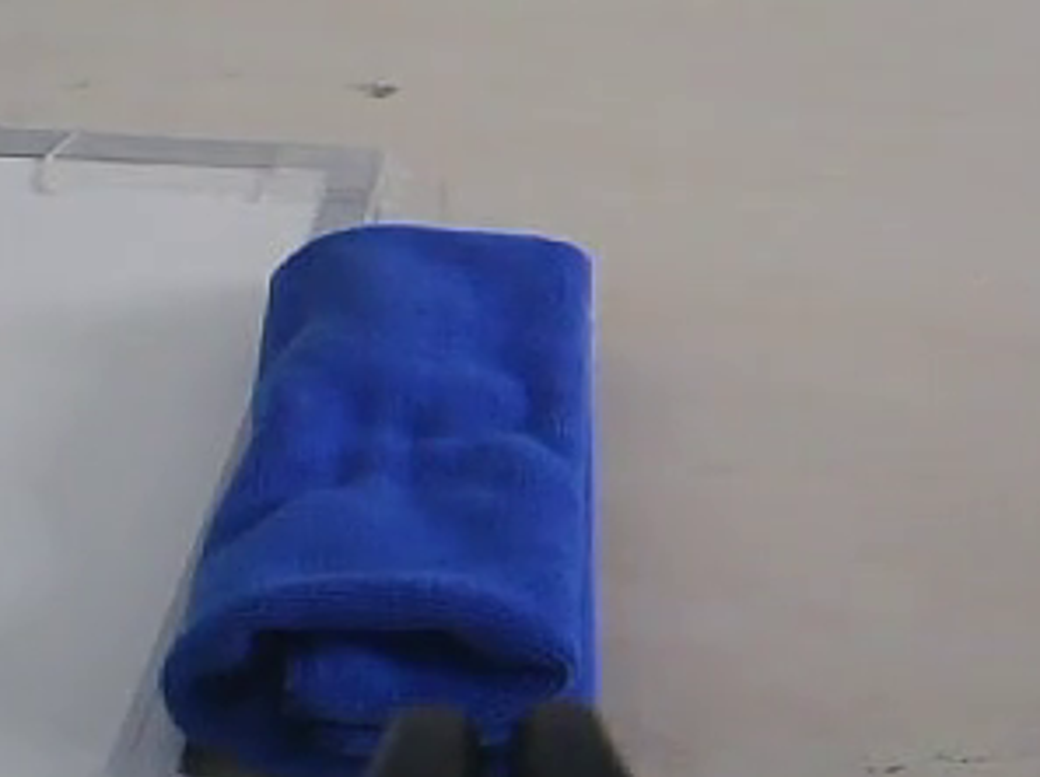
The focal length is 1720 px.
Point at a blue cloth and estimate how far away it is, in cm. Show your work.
Position in the image: (414, 509)
Edge pixels: (215, 505), (597, 505)
Size in the image = 597 - 215 = 382 px
True size: about 8.1 cm
Depth = focal length * true size / size in the image = 1720 * 8.1 / 382 = 36.5 cm
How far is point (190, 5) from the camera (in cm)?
63.4
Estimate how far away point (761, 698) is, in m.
0.353
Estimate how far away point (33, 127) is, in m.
0.558
